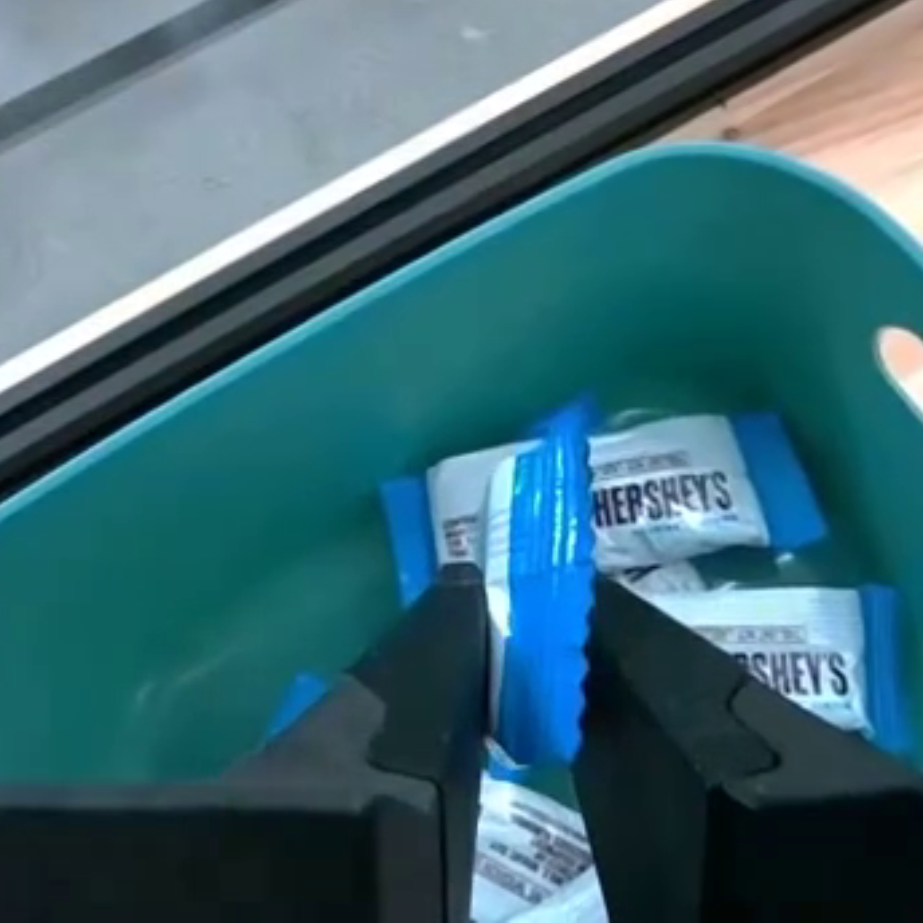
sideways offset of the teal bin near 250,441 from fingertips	left 2 in
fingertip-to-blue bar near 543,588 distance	1 in
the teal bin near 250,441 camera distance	7 in
